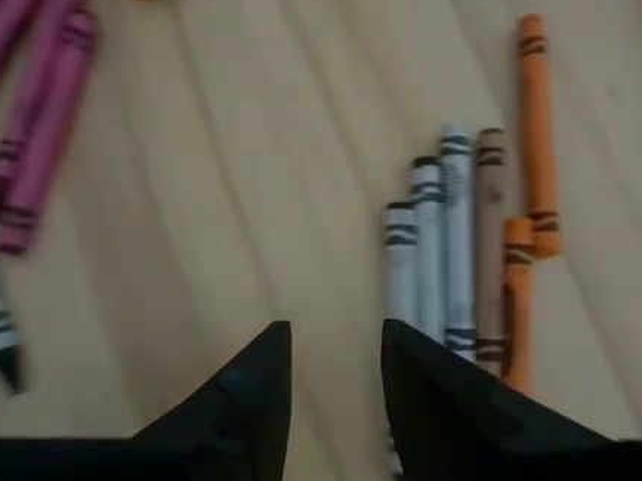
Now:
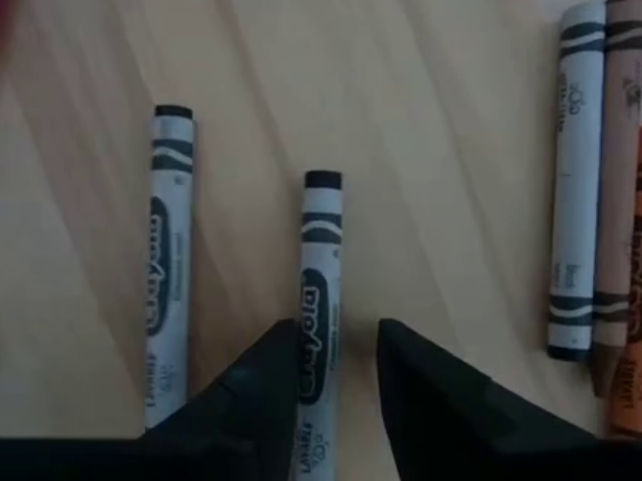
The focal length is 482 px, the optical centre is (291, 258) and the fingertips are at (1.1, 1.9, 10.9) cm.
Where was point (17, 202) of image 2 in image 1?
[60, 267]
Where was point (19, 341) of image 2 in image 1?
[52, 369]
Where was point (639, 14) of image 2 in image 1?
[498, 142]
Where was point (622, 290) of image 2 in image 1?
[492, 337]
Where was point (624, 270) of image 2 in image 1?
[493, 322]
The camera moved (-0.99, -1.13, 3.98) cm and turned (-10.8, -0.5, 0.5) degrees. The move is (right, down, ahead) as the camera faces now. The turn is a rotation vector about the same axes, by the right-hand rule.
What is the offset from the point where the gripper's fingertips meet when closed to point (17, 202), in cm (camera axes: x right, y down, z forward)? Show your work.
Match in image 1: (60, 267)
Lens distortion: small
Without the rotation = (60, 267) rotated by (10.8, 0.5, -0.5) degrees = (62, 178)
Parallax in x = 62 − 17 = 45 px
Pixels from centre = 62 − 291 = -229 px
Depth = (focal length × move right − pixels from centre × move ahead) ÷ parallax = (482 × (-0.99) − (-229) × 3.98) ÷ 45 = (-477.18 − (-911.42)) ÷ 45 = 434.24 ÷ 45 = 9.6 cm
Right of the camera = (x − centre x) × depth ÷ focal length = (17 − 291) × 9.6 ÷ 482 = -5.5 cm
Down from the camera = (y − centre y) × depth ÷ focal length = (202 − 258) × 9.6 ÷ 482 = -1.1 cm
From the fingertips = (right, down, depth) − fingertips = (-5.5, -1.1, 9.6) − (1.1, 1.9, 10.9) = (-6.6, -3.0, -1.3) cm
Would the fingertips close on that exact spot? no
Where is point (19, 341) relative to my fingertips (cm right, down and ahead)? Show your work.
Match in image 1: (52, 369)
Lens distortion: small
Without the rotation = (52, 369) rotated by (10.8, 0.5, -0.5) degrees = (64, 278)
Parallax in y = 278 − 341 = -63 px
Pixels from centre = 278 − 258 = 20 px
Depth = (focal length × move down − pixels from centre × move ahead) ÷ parallax = (482 × (-1.13) − 20 × 3.98) ÷ (-63) = (-544.66 − 79.6) ÷ (-63) = -624.26 ÷ (-63) = 9.9 cm
Right of the camera = (x − centre x) × depth ÷ focal length = (19 − 291) × 9.9 ÷ 482 = -5.6 cm
Down from the camera = (y − centre y) × depth ÷ focal length = (341 − 258) × 9.9 ÷ 482 = 1.7 cm
From the fingertips = (right, down, depth) − fingertips = (-5.6, 1.7, 9.9) − (1.1, 1.9, 10.9) = (-6.7, -0.2, -1.0) cm
Would the fingertips close on that exact spot? no
